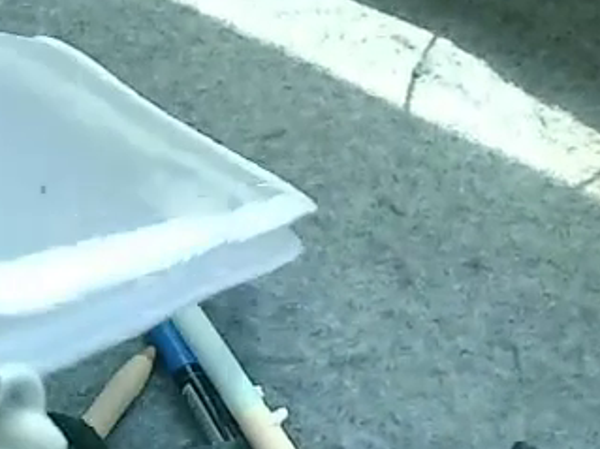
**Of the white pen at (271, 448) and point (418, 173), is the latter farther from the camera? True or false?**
True.

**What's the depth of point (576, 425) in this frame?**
Approx. 0.30 metres.

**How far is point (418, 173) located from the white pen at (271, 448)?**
Approx. 0.14 metres.

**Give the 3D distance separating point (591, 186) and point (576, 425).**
Approx. 0.11 metres.

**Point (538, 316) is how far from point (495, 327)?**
Approx. 0.02 metres.

